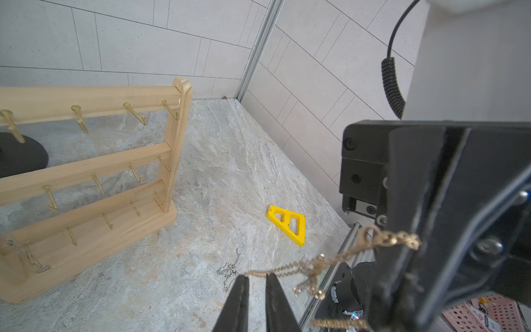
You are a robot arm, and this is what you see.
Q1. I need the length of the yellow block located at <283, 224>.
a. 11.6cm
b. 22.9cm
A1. a

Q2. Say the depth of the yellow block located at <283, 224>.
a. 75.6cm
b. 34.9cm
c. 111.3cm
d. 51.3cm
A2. d

